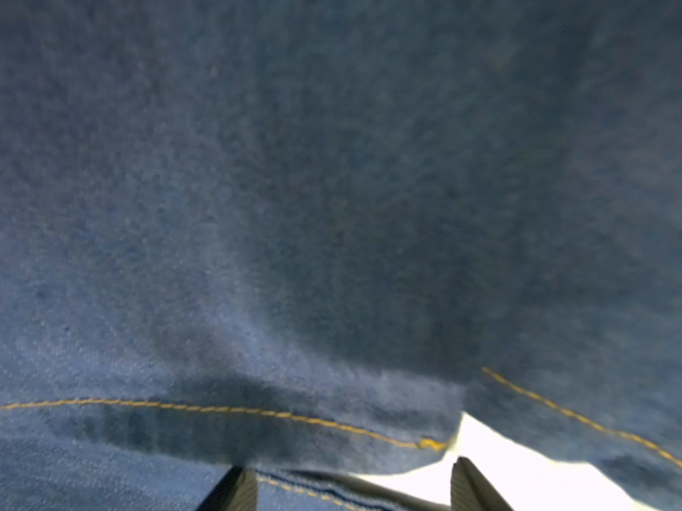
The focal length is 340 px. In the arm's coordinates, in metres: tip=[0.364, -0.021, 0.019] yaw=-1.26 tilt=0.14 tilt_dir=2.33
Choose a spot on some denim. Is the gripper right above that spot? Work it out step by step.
Denim: pixel (247, 202)
Spot straight below the gripper: (356, 445)
Error right in the image ≈ -0.020 m
Error up in the image ≈ 0.071 m
Image right, in the arm's axes = (cos(yaw), sin(yaw)) = (cos(-1.26), sin(-1.26)) = (0.306, -0.952)
Image up, in the arm's axes = (-sin(yaw), cos(yaw)) = (0.952, 0.306)
Move = error right · image right + error up · image up = -0.020 · (0.306, -0.952) + 0.071 · (0.952, 0.306) = (0.061, 0.041) m
New position = tip + move = (0.364, -0.021) + (0.061, 0.041) = (0.425, 0.020) m
Length of the move = √(0.061² + 0.041²) = 0.073 m
Lined up (within 0.02 m)? 0.073 ≥ 0.02, so no
